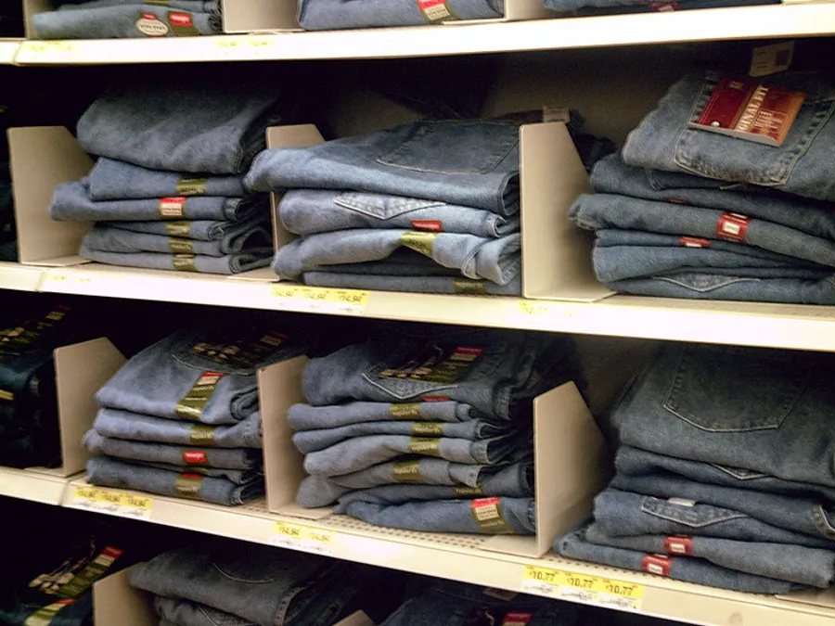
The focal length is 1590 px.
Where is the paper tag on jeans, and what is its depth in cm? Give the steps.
Location: (751, 110)
Opposite edges: (689, 122), (800, 110)
Span in the image = √((800 − 689)² + (122 − 110)²) = 112 px
True span ≈ 11.3 cm
Depth = focal length × true span ÷ span in the image = 1590 × 11.3 ÷ 112 = 160.4 cm
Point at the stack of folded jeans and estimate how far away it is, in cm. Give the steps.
Location: (401, 209)
Opposite edges: (251, 188), (517, 209)
Span in the image = √((517 − 251)² + (209 − 188)²) = 267 px
True span ≈ 29.2 cm
Depth = focal length × true span ÷ span in the image = 1590 × 29.2 ÷ 267 = 173.9 cm
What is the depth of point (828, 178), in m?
1.551
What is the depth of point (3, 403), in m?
2.029
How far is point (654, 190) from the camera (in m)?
1.652
